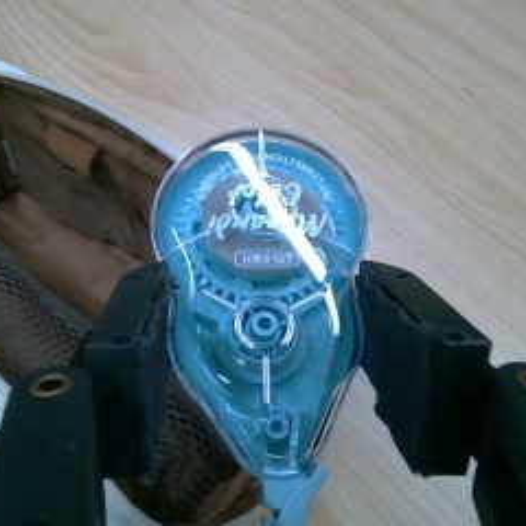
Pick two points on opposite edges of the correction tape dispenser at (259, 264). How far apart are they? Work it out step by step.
Actual size ≈ 6.7 cm
Endpoints: (259, 130), (259, 481)
Size in pixels = 481 - 130 = 351 px
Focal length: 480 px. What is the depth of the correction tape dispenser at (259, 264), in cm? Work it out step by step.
Distance = focal length · actual size / size in pixels = 480 · 6.7 / 351 = 9.2 cm
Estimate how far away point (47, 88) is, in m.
0.187
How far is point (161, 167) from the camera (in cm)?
17.8
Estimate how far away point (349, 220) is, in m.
0.095
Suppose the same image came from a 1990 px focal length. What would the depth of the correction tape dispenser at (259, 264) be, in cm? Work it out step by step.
Distance = focal length · actual size / size in pixels = 1990 · 6.7 / 351 = 38.0 cm
